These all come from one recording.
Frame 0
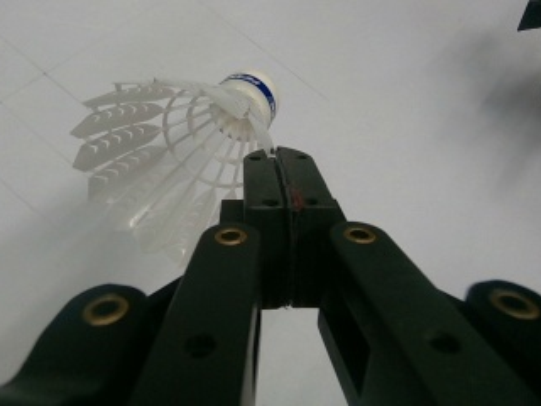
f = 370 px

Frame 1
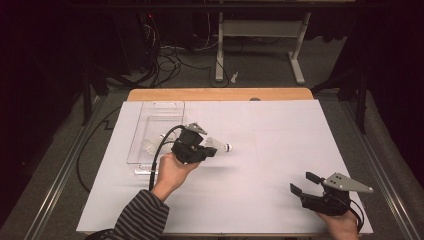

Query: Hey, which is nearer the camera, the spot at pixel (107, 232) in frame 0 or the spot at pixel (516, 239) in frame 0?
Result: The spot at pixel (107, 232) in frame 0.
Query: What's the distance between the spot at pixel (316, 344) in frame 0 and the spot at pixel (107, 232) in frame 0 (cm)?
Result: 12.4 centimeters.
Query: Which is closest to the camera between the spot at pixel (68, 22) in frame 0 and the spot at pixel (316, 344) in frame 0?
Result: The spot at pixel (316, 344) in frame 0.
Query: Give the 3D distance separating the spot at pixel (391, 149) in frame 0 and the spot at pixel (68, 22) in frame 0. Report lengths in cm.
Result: 23.1 centimeters.
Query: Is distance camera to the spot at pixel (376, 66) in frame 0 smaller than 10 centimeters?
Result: Nope.
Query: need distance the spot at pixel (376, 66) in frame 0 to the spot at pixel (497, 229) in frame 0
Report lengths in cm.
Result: 14.7 centimeters.
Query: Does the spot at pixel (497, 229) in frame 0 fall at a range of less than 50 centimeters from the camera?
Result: Yep.
